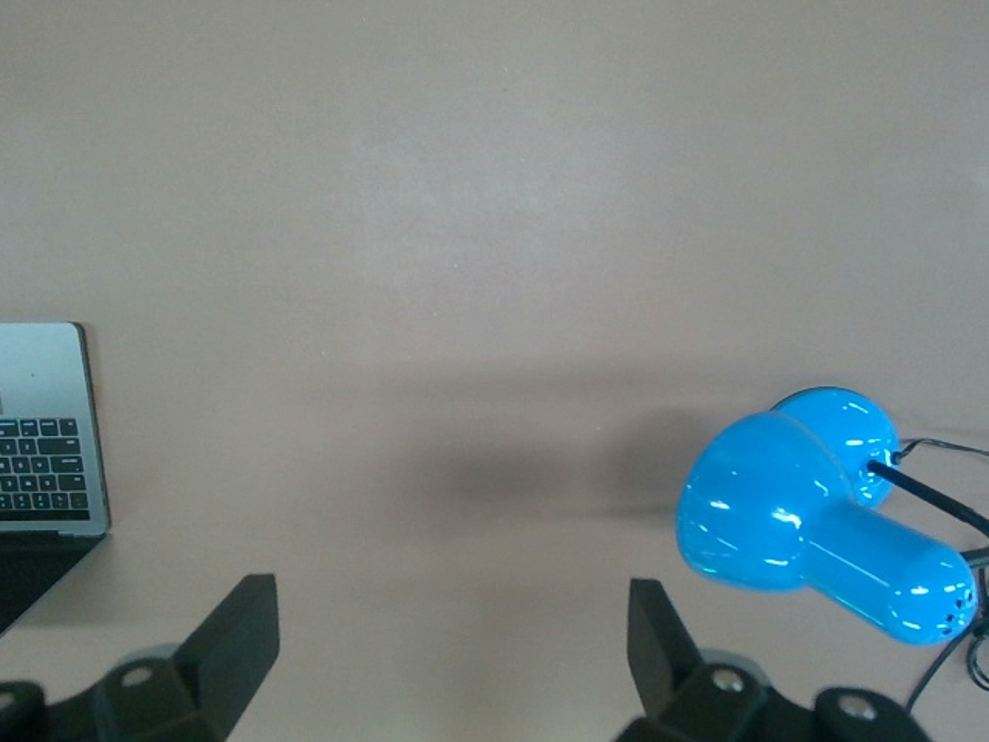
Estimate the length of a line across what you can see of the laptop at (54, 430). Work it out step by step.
Physical span ~ 23.6 cm
Edges: (54, 323), (54, 583)
Apparent span = 583 - 323 = 260 px
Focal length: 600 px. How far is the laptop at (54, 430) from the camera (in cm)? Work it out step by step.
Distance = focal length * physical span / apparent span = 600 * 23.6 / 260 = 54.5 cm
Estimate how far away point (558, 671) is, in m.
0.615
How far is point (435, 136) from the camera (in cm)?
52.8
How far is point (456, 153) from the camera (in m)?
0.531
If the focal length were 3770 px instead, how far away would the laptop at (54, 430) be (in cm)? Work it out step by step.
Distance = focal length * physical span / apparent span = 3770 * 23.6 / 260 = 342.2 cm
